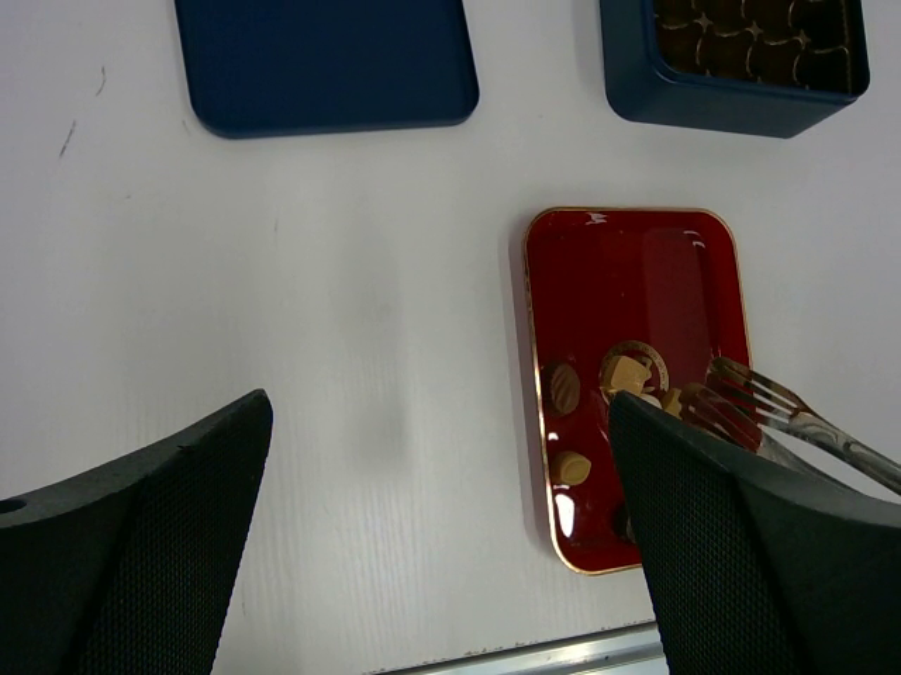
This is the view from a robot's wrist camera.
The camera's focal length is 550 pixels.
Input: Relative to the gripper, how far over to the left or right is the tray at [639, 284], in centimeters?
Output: That's 14.0 centimeters right.
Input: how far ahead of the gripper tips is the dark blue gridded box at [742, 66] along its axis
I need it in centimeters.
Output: 31.8 centimeters ahead.
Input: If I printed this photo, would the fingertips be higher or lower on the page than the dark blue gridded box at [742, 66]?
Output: The fingertips are lower in the photo.
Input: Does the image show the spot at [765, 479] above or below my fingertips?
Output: The spot at [765, 479] appears below the fingertips in the image.
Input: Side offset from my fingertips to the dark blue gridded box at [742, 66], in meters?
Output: For the dark blue gridded box at [742, 66]: 0.214 meters right.
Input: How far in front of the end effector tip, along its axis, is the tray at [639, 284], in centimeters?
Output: 20.1 centimeters or so.
